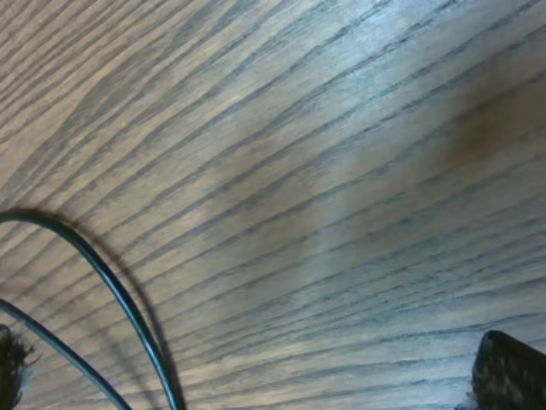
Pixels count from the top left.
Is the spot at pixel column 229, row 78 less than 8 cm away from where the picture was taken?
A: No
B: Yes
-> A
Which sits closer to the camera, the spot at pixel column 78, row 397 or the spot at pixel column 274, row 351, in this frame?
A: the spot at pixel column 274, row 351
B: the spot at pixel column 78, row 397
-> A
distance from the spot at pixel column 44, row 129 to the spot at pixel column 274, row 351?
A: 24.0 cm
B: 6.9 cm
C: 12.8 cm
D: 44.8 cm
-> C
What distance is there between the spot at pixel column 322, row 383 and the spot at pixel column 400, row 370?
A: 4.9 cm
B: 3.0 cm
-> B
